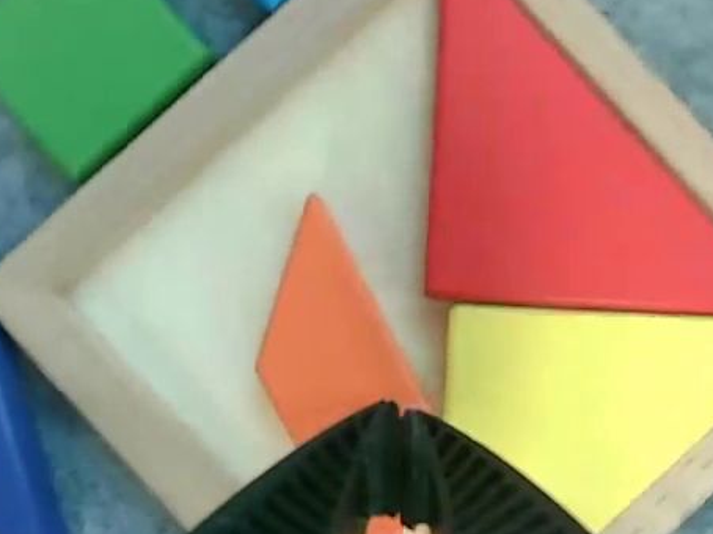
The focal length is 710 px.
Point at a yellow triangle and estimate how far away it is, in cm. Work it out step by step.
Position in the image: (602, 402)
Edge pixels: (622, 510), (631, 314)
Span in pixels = sqrt((631 - 622)^2 + (510 - 314)^2) = 196 px
Real span ≈ 3.6 cm
Depth = focal length * real span / span in pixels = 710 * 3.6 / 196 = 13.0 cm
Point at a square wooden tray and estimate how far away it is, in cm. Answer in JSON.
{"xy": [132, 214], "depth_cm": 13.3}
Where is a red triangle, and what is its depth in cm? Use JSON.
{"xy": [555, 197], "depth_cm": 13.4}
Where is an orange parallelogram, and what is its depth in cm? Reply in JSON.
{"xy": [327, 329], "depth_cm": 13.6}
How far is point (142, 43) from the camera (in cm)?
13.3
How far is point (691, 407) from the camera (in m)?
0.132
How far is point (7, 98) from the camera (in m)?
0.132
